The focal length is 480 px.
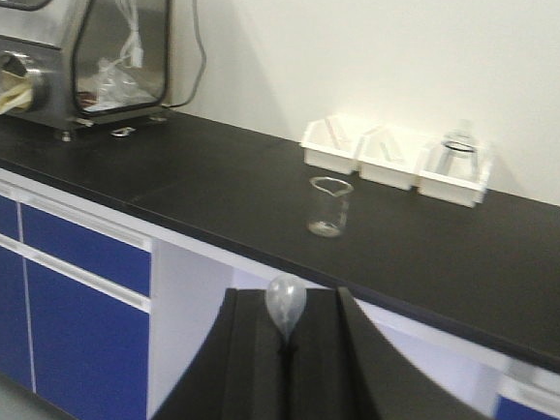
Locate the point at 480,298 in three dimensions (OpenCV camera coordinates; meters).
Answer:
(0.321, 0.142, 0.772)

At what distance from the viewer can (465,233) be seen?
1010 mm

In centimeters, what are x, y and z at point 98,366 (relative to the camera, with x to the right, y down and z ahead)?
(-44.2, 38.2, 118.8)

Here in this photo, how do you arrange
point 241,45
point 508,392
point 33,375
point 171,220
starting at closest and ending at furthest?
1. point 508,392
2. point 171,220
3. point 33,375
4. point 241,45

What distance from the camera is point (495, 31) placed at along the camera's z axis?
1.23 m

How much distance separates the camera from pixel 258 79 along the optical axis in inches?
61.29

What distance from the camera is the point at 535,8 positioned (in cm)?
117.7

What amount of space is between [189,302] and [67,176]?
16.10 inches

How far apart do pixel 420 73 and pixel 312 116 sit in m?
0.36

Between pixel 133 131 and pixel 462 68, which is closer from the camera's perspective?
pixel 462 68

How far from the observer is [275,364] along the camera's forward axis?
8.6cm

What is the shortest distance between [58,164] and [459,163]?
0.99 m

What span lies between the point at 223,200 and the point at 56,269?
44.7cm

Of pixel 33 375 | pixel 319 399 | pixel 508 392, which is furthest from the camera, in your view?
pixel 33 375

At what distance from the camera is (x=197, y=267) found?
1168 mm

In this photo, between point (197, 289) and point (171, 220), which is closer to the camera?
point (171, 220)

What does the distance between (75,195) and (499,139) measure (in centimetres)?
109.1

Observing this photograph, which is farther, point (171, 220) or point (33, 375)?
point (33, 375)

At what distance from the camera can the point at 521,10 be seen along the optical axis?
119.1 cm

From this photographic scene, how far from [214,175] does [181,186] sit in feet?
0.37

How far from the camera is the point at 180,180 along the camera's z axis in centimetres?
111.2

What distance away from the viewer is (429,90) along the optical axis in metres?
1.35

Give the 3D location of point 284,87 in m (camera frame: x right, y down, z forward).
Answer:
(0.014, -0.395, 1.527)
